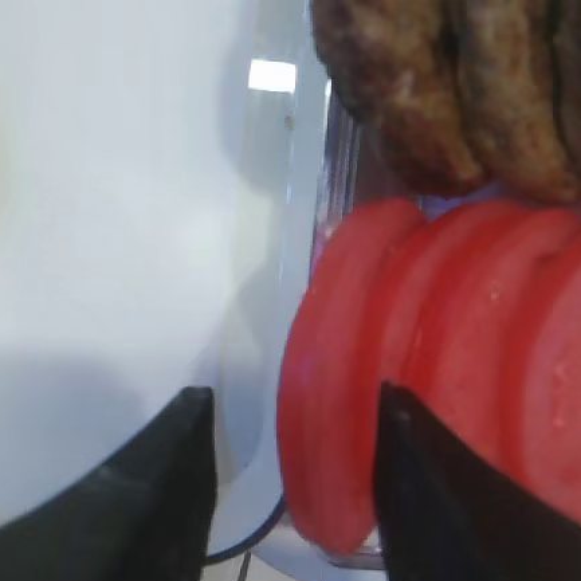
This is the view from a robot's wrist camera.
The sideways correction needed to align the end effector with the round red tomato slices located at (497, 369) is 1.8 inches right.
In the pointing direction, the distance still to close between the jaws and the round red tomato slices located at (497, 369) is 1.1 inches.
